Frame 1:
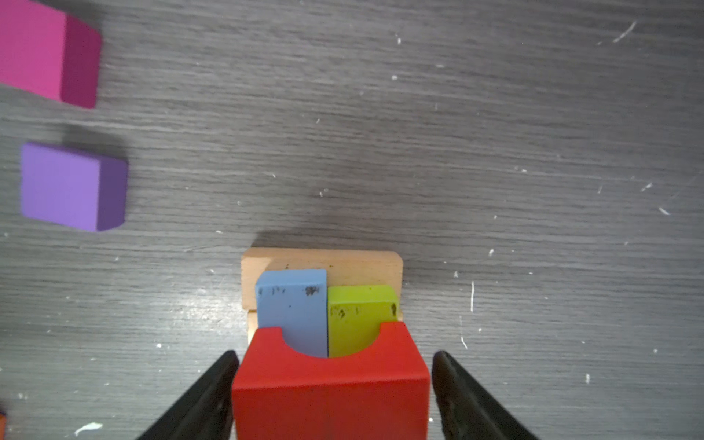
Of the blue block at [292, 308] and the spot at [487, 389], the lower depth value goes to the blue block at [292, 308].
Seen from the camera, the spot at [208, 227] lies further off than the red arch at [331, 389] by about 49 mm.
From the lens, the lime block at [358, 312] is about 101 mm away.
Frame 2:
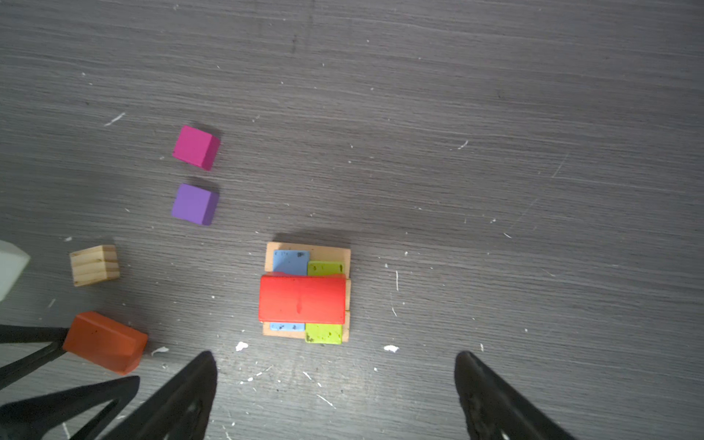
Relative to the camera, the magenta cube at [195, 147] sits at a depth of 225 mm.
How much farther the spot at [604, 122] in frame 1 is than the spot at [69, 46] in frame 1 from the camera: 27 mm.
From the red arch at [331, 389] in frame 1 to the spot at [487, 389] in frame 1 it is 127 mm.
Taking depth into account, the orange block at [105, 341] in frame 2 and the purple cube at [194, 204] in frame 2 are 135 mm apart.
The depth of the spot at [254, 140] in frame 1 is 115 mm.
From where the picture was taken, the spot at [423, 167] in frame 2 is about 235 mm away.
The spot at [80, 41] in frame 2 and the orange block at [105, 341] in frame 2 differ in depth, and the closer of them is the orange block at [105, 341] in frame 2.
